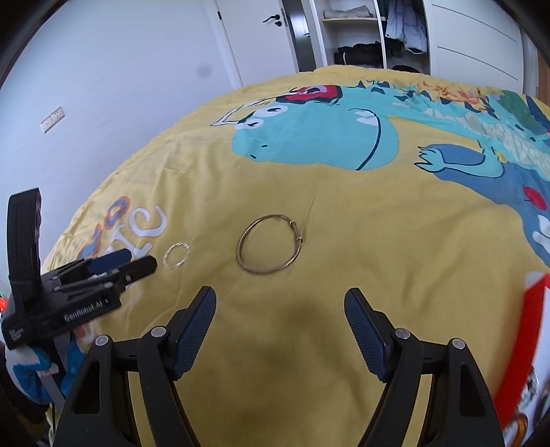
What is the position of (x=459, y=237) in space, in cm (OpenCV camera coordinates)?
(17.6, 0.2, 15.3)

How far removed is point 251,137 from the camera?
1.228ft

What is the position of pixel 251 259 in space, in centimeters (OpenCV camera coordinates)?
(-2.8, 2.4, 20.5)

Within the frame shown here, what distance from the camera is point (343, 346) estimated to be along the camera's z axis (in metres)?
0.134

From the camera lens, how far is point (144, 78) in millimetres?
1012

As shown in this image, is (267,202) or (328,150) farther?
(328,150)

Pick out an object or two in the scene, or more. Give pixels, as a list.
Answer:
- bangle (270, 244)

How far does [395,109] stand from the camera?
0.350 meters

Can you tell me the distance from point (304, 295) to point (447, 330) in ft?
0.408

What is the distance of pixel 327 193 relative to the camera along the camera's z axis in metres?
0.230

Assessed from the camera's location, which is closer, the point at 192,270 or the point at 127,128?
the point at 192,270

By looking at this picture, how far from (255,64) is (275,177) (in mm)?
1889

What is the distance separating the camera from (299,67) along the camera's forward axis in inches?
49.98

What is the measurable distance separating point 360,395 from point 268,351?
3.05 inches

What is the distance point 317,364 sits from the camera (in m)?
0.131

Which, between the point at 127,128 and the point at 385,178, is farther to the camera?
the point at 127,128

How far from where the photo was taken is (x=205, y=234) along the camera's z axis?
0.239 metres

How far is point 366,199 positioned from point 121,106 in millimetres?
1646
